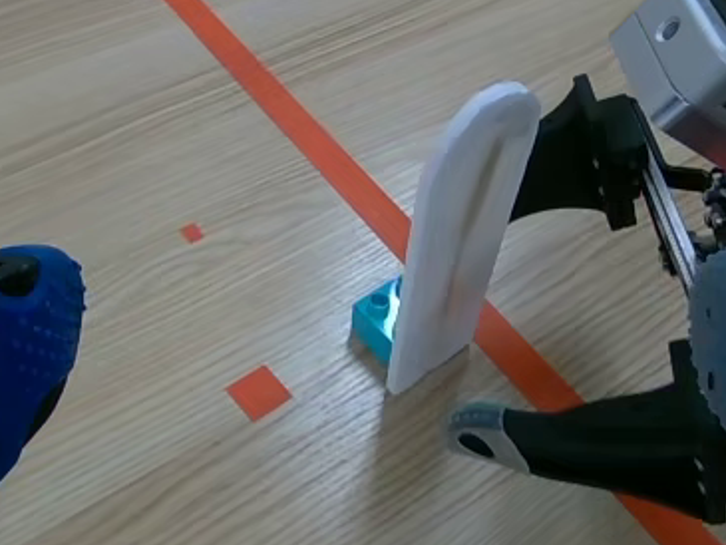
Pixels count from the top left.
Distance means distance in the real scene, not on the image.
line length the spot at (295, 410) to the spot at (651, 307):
167 mm
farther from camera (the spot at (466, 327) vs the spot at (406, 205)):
The spot at (406, 205)
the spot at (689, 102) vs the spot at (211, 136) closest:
The spot at (689, 102)
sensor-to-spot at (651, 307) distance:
357 mm
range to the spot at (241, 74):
417 mm
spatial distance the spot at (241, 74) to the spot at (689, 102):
261 mm
